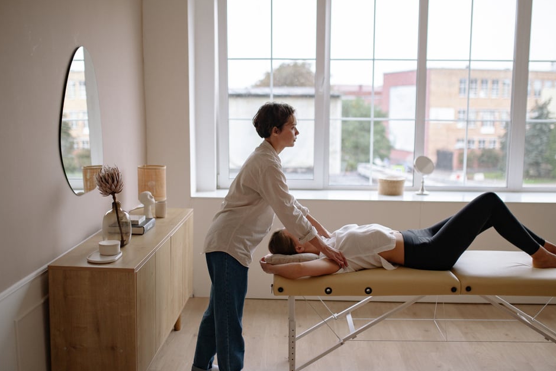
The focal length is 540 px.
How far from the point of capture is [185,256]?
3328mm

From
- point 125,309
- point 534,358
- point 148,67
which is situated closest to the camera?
point 125,309

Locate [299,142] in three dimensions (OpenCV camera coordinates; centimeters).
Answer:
(17, -33, 421)

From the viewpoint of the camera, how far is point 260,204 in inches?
99.8

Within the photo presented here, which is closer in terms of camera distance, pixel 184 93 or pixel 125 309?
pixel 125 309

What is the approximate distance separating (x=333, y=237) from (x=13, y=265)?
4.90ft

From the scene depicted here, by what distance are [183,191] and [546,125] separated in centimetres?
281

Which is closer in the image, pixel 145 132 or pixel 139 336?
pixel 139 336

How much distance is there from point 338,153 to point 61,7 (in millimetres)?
2358

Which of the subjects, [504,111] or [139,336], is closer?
[139,336]

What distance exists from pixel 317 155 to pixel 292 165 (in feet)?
0.69

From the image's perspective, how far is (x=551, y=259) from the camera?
262 cm

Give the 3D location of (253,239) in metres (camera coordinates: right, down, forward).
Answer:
(-0.12, 0.26, 2.56)

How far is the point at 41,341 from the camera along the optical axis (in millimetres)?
2278

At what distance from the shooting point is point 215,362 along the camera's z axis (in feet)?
9.92

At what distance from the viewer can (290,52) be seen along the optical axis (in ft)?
13.5

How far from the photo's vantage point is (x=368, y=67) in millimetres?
4141

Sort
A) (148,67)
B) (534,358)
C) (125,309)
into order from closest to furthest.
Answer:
1. (125,309)
2. (534,358)
3. (148,67)

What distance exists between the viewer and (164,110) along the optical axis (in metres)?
3.84

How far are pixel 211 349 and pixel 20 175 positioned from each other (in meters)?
1.27

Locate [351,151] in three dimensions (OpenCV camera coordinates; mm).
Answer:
(573, -265, 4239)

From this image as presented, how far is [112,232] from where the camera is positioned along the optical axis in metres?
2.57

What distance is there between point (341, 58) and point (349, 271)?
210 cm
